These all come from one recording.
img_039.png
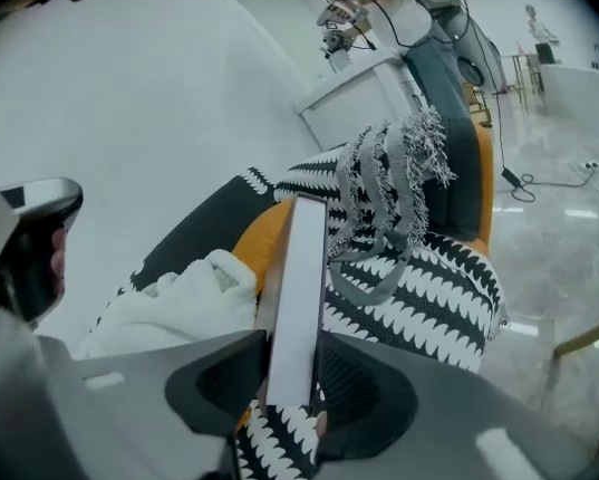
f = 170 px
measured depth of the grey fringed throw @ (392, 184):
26.7 cm
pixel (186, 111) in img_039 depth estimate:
45.2 cm
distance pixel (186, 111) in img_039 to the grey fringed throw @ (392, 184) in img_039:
69.1 cm
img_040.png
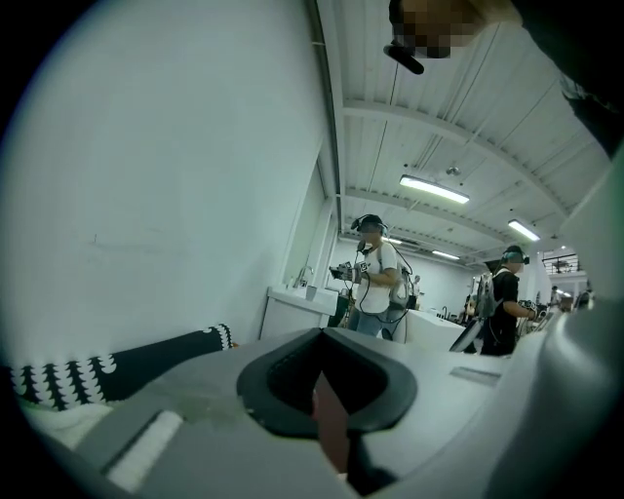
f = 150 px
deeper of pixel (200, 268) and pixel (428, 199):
Pixel (428, 199)
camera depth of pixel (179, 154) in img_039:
45.9 cm
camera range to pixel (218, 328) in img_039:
23.7 cm
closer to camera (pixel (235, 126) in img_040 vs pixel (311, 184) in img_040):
Pixel (235, 126) in img_040
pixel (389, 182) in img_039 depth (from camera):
26.7 cm
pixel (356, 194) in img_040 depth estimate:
286.9 cm
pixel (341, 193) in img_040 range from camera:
283.3 cm
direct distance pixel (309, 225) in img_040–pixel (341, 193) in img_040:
113.0 cm
